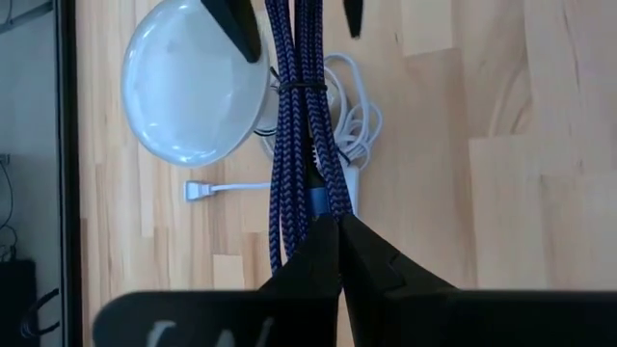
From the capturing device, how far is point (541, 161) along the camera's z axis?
239 mm

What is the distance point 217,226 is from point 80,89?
1.080ft

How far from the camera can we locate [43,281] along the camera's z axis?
1.97 metres

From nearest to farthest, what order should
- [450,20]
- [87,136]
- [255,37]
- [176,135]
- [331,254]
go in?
1. [331,254]
2. [255,37]
3. [176,135]
4. [450,20]
5. [87,136]

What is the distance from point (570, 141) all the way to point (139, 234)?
0.47 metres

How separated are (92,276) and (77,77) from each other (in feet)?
0.99

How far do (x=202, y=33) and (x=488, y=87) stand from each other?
22.2 cm

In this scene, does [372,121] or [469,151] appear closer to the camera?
[469,151]

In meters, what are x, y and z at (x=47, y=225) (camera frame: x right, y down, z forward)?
(-1.681, 0.311, 1.969)

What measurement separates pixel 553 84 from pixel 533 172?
68mm

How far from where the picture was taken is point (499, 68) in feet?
0.82

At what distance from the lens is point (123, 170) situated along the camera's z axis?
0.43 metres

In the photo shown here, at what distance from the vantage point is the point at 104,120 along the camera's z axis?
448mm

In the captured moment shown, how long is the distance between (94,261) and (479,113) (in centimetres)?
52.5

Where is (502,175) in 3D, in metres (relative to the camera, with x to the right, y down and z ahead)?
(0.154, 0.000, 0.249)

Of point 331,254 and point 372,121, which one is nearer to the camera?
point 331,254

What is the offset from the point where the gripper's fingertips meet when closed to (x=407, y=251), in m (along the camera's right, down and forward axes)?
(0.075, 0.047, 0.167)

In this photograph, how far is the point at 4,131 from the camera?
2.19 meters

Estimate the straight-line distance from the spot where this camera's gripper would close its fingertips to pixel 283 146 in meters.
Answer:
0.04

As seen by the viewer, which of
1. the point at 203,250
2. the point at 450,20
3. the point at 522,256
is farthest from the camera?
the point at 203,250

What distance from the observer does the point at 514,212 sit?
24.5 centimetres

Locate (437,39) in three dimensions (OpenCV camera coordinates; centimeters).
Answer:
(11.0, -12.0, 27.0)

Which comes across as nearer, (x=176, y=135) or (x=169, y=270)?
(x=176, y=135)

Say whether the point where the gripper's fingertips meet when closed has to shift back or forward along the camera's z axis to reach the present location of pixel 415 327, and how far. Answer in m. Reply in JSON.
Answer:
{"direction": "back", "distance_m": 0.063}

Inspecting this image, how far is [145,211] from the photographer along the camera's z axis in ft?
1.35

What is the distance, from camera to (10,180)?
2.16 metres

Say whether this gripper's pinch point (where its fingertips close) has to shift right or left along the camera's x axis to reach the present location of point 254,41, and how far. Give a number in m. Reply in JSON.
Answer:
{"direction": "left", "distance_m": 0.035}
